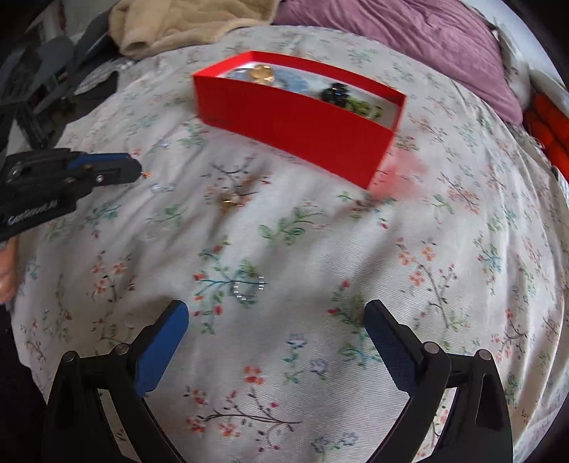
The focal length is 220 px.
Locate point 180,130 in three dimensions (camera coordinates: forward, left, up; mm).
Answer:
(183, 98, 110)

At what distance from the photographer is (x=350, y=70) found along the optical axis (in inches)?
10.05

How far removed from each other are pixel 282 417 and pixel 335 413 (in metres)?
0.027

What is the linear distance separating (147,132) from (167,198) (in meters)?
0.106

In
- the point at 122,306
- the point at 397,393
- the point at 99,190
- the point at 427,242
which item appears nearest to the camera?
the point at 397,393

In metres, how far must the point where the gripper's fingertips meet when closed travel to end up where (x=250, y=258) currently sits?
0.031

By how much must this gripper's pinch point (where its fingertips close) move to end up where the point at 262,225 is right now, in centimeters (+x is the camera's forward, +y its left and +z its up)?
(1.1, 1.1, 4.6)

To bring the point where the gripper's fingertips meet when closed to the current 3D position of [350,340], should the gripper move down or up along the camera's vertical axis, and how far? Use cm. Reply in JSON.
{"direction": "down", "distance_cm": 1.8}

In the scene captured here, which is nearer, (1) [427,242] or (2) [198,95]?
(1) [427,242]

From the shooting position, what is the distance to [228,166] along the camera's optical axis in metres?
0.162

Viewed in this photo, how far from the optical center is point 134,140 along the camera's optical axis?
18.0 centimetres

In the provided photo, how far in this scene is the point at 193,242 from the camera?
133 millimetres

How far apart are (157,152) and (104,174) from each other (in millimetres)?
67

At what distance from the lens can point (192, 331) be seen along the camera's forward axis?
107 millimetres

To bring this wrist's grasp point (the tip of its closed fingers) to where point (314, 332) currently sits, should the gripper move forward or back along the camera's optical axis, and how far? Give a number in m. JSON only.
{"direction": "back", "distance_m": 0.019}

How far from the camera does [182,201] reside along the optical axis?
0.492ft

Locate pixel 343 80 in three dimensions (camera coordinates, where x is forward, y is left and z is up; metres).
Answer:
(0.168, -0.065, 0.160)

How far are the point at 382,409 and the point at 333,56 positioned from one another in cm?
44.2

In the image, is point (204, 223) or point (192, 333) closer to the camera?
point (192, 333)

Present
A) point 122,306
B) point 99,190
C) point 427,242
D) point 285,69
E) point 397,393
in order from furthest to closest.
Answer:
1. point 285,69
2. point 99,190
3. point 427,242
4. point 122,306
5. point 397,393

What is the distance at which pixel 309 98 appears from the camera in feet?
0.402

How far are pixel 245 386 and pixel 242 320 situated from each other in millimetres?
37

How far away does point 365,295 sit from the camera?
11.8 cm

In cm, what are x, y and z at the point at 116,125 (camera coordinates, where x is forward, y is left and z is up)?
(20.9, 22.4, 15.9)

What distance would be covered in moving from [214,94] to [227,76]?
0.096ft

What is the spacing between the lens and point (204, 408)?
8.6cm

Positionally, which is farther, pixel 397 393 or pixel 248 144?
pixel 248 144
